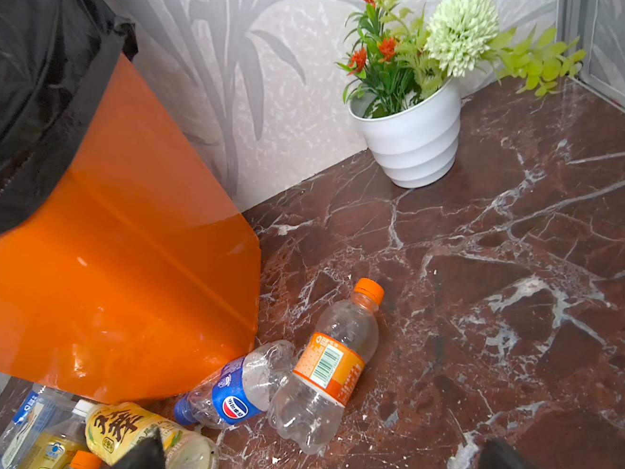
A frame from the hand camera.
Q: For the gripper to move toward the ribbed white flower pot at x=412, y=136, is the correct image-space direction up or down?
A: Up.
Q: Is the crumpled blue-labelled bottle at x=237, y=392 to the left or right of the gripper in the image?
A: Left.
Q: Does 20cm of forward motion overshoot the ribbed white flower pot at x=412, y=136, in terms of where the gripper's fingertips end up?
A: Nope.
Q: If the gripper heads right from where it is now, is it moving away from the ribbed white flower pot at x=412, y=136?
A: Nope.
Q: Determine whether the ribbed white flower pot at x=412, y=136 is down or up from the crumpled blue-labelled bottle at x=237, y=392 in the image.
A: Up.
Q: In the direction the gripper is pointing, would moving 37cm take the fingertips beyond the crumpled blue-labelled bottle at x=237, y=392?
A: Yep.
